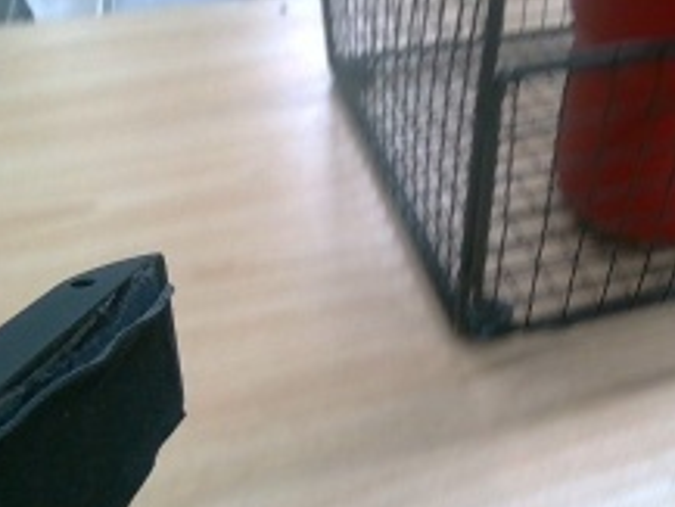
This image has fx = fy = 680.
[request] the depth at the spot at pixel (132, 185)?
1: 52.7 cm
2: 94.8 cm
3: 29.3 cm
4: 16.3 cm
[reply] 3: 29.3 cm
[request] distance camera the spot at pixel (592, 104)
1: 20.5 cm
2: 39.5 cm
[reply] 1: 20.5 cm
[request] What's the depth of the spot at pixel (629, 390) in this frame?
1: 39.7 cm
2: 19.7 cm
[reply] 2: 19.7 cm
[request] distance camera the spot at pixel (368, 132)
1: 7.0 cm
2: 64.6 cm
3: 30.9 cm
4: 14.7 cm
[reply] 3: 30.9 cm
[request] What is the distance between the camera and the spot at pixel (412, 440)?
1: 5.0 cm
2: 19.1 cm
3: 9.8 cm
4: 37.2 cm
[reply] 2: 19.1 cm
